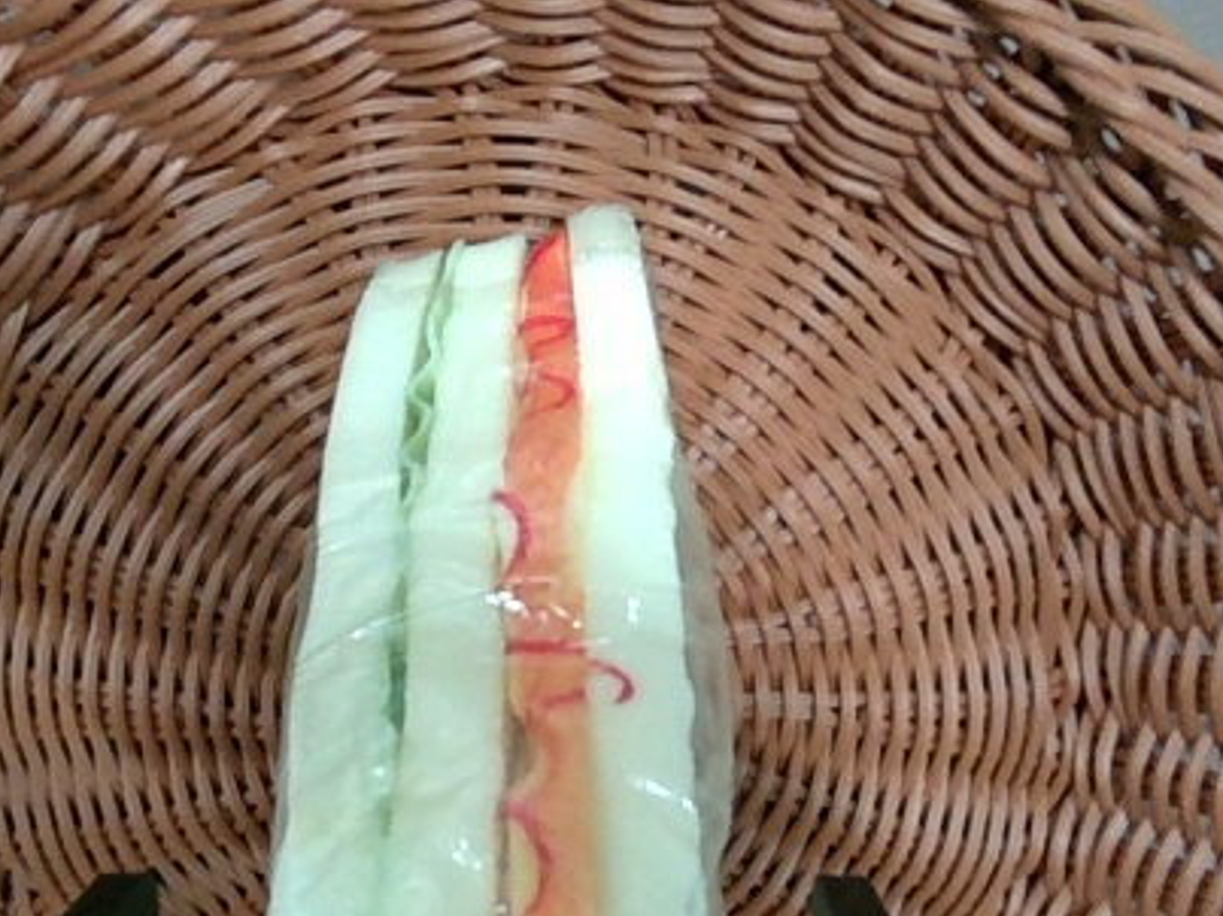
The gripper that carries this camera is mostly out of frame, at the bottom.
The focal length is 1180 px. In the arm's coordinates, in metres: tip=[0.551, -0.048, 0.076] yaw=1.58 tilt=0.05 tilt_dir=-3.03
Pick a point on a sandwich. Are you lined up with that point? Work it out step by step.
Sandwich: at (499, 753)
Where the gripper would land: (494, 902)
Gap right in the picture ~ 0.003 m
Gap up in the picture ~ 0.029 m
Picture right, in the arm's axes = (cos(yaw), sin(yaw)) = (cos(1.58), sin(1.58)) = (-0.009, 1.000)
Picture up, in the arm's axes = (-sin(yaw), cos(yaw)) = (-1.000, -0.009)
Move = gap right * picture right + gap up * picture up = 0.003 * (-0.009, 1.000) + 0.029 * (-1.000, -0.009) = (-0.029, 0.003) m
Target = tip + move = (0.551, -0.048) + (-0.029, 0.003) = (0.522, -0.045) m
Distance to move = sqrt((-0.029)**2 + 0.003**2) = 0.029 m
Lined up (within 0.02 m)? 0.029 >= 0.02, so no
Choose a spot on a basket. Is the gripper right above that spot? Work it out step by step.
Basket: at (1060, 389)
Where the gripper would land: (494, 902)
Gap right in the picture ~ 0.099 m
Gap up in the picture ~ 0.070 m
Picture right, in the arm's axes = (cos(yaw), sin(yaw)) = (cos(1.58), sin(1.58)) = (-0.009, 1.000)
Picture up, in the arm's axes = (-sin(yaw), cos(yaw)) = (-1.000, -0.009)
Move = gap right * picture right + gap up * picture up = 0.099 * (-0.009, 1.000) + 0.070 * (-1.000, -0.009) = (-0.071, 0.098) m
Target = tip + move = (0.551, -0.048) + (-0.071, 0.098) = (0.480, 0.050) m
Distance to move = sqrt((-0.071)**2 + 0.098**2) = 0.121 m
Lined up (within 0.02 m)? 0.121 >= 0.02, so no
